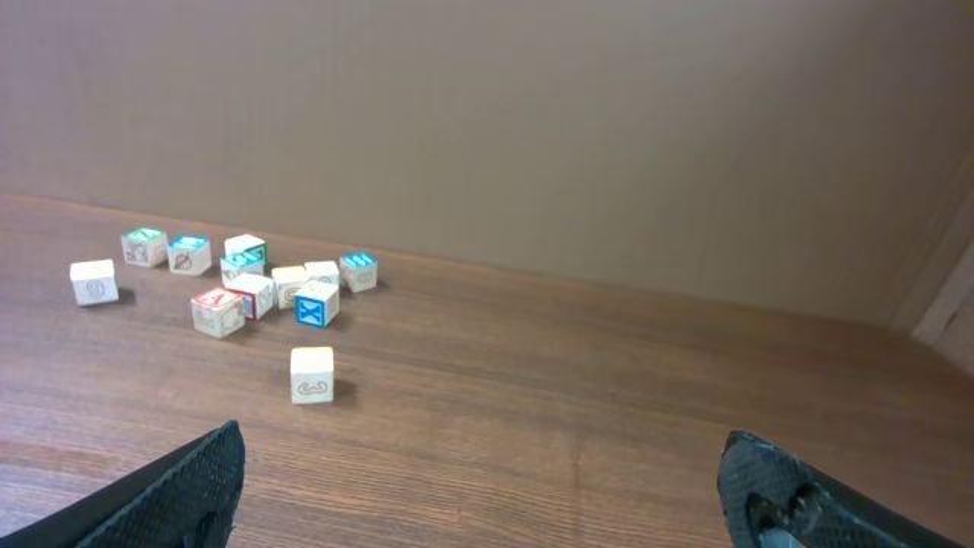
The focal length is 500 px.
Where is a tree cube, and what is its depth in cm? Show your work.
Pixel: (215, 305)
Edges: (215, 288), (221, 336)
Apparent span = sqrt((221 - 215)^2 + (336 - 288)^2) = 48 px
Real span ≈ 4.4 cm
Distance from the camera = focal length * real span / apparent span = 500 * 4.4 / 48 = 45.8 cm
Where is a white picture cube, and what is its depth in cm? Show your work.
Pixel: (93, 274)
Edges: (90, 262), (97, 304)
Apparent span = sqrt((97 - 90)^2 + (304 - 262)^2) = 43 px
Real span ≈ 3.9 cm
Distance from the camera = focal length * real span / apparent span = 500 * 3.9 / 43 = 45.3 cm
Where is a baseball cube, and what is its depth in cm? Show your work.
Pixel: (190, 259)
Edges: (189, 236), (189, 274)
Apparent span = 274 - 236 = 38 px
Real span ≈ 4.0 cm
Distance from the camera = focal length * real span / apparent span = 500 * 4.0 / 38 = 52.6 cm
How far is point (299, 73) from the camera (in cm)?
56.1
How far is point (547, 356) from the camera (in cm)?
47.1
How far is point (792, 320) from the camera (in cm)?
62.4
